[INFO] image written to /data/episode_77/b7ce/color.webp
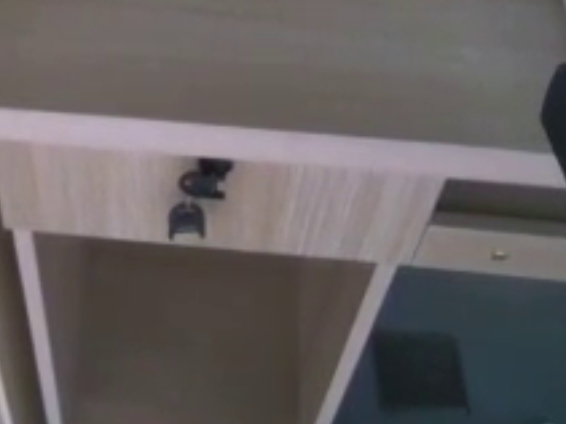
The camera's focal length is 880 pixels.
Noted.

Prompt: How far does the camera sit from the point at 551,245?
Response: roughly 617 mm

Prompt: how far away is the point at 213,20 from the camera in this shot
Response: roughly 552 mm

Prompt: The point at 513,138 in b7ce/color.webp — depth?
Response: roughly 528 mm

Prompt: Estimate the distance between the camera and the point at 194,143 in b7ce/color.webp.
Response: roughly 509 mm

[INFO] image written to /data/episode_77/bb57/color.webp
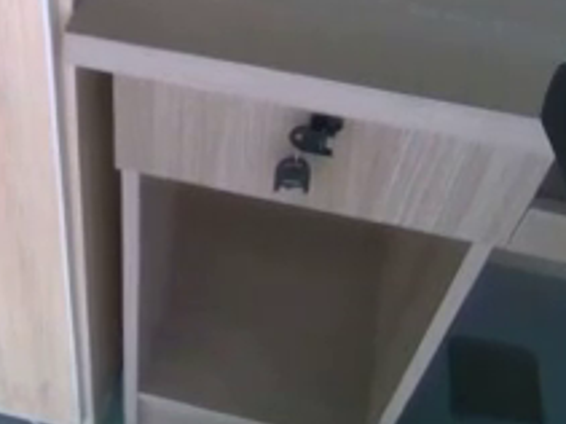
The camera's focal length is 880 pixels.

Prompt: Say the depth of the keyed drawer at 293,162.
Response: roughly 588 mm

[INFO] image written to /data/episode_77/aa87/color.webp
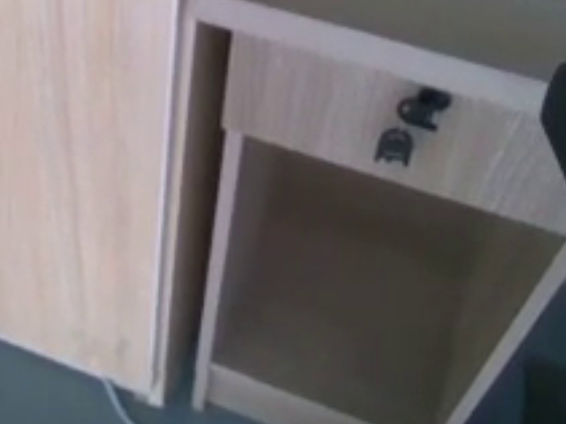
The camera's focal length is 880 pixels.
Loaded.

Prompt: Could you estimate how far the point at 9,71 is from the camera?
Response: roughly 701 mm

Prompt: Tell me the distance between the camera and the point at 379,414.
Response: roughly 1079 mm

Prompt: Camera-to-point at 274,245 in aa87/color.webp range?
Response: roughly 1176 mm

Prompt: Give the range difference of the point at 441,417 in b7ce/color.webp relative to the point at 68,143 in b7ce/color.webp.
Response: roughly 699 mm

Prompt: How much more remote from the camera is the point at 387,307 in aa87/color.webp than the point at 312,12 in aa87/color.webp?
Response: roughly 580 mm

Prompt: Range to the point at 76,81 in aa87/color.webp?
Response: roughly 686 mm

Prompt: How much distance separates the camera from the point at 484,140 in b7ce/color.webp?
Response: roughly 524 mm

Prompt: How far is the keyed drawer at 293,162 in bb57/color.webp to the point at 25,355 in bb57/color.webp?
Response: roughly 493 mm

